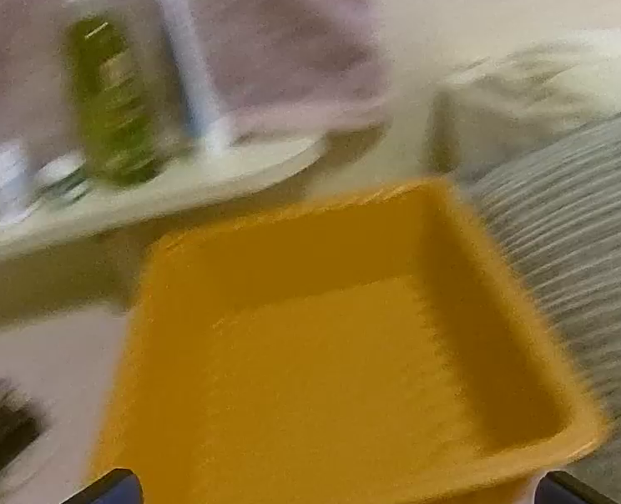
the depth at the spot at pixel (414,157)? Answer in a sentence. From where the picture was taken, the spot at pixel (414,157) is about 57.6 cm away.
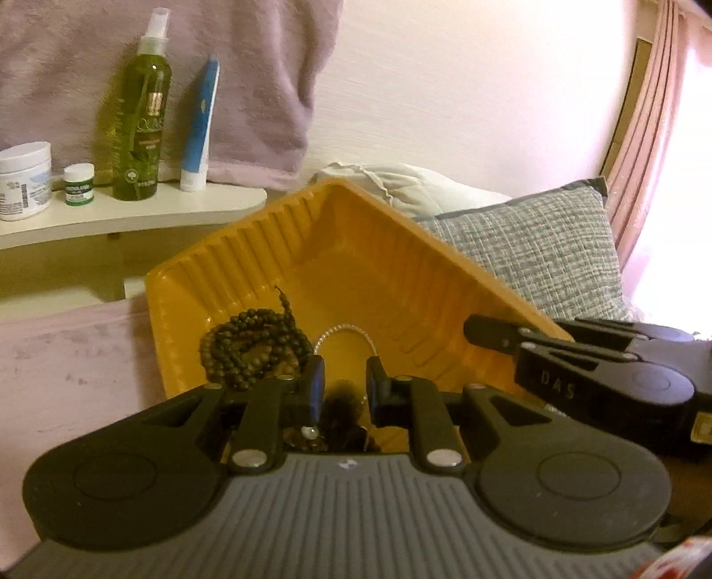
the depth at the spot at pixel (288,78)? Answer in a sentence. From where the picture was taken, the spot at pixel (288,78) is about 31.6 cm away.
